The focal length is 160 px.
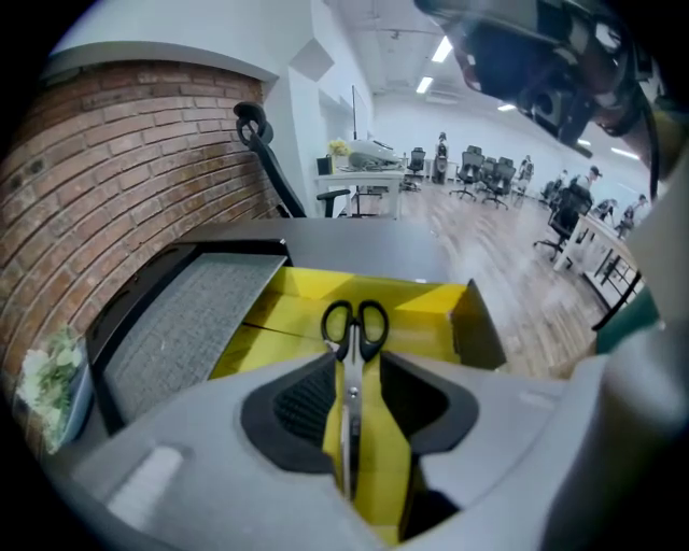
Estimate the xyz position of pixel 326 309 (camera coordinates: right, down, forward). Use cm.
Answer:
(-2.6, 3.8, 16.7)

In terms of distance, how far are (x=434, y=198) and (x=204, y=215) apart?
3.902 m

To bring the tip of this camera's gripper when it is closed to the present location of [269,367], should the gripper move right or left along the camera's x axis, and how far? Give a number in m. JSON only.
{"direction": "left", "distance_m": 0.050}

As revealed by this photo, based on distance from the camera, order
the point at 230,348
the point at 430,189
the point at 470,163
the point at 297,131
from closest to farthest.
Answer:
the point at 230,348 < the point at 297,131 < the point at 470,163 < the point at 430,189

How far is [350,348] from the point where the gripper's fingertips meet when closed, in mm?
30

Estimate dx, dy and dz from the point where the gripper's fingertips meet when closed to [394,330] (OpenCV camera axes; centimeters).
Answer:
(3.4, 0.4, 4.3)

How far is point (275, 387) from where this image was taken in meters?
0.055

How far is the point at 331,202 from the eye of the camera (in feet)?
3.720

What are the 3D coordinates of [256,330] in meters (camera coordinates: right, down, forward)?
(-0.102, 0.063, 0.155)

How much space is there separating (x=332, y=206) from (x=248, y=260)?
3.670 ft

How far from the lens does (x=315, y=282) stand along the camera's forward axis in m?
0.169

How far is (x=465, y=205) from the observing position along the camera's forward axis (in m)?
2.881

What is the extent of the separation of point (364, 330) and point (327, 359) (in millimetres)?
64

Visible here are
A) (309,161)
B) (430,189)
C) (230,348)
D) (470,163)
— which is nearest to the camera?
(230,348)

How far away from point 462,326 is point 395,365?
95 millimetres

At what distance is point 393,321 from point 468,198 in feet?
15.181

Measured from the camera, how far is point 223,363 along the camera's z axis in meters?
0.125

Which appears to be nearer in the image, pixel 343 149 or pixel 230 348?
pixel 230 348

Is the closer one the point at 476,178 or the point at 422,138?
the point at 476,178

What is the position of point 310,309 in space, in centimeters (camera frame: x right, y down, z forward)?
(-4.6, 4.1, 17.6)

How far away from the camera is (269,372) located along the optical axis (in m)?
0.067

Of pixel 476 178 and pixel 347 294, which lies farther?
pixel 476 178

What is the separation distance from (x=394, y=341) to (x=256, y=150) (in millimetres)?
627

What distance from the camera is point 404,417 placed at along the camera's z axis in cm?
6.9

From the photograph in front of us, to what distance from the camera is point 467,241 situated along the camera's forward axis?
5.847 feet

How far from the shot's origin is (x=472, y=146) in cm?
253.4

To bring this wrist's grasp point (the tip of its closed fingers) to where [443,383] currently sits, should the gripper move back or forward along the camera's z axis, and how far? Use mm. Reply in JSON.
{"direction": "back", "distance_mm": 56}
